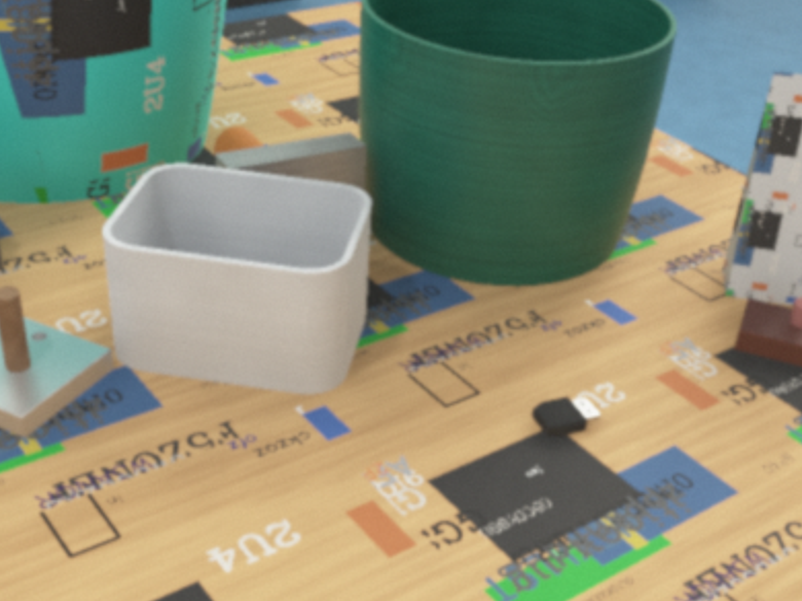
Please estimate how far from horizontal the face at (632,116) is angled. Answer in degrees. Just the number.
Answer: 89
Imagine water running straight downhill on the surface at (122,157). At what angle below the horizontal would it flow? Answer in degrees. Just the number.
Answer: 80
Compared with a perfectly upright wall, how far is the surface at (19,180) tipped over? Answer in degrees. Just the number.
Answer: 11
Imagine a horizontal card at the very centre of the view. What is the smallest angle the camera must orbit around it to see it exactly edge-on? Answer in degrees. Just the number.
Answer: 32
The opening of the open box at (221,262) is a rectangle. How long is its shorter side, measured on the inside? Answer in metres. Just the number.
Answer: 0.084
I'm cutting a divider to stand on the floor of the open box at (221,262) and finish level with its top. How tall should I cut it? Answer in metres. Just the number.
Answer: 0.064
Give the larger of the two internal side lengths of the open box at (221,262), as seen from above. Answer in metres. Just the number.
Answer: 0.110
